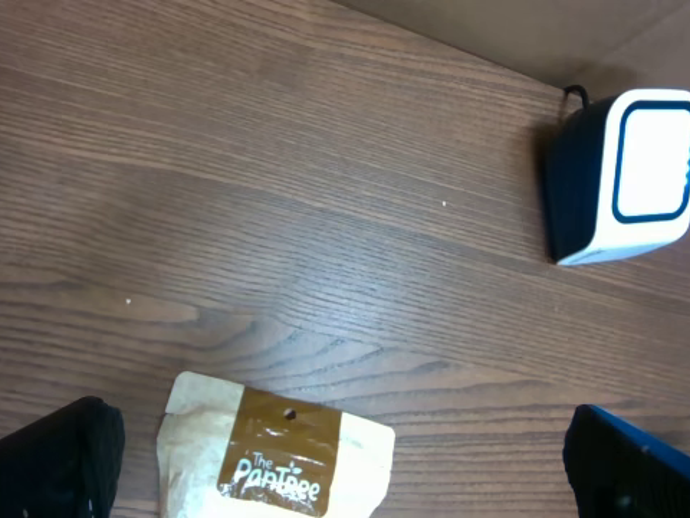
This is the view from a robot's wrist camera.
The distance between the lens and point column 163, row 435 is 28.9 centimeters.
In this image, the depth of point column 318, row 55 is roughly 35.7 centimeters.
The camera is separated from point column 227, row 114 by 33.2 centimeters.
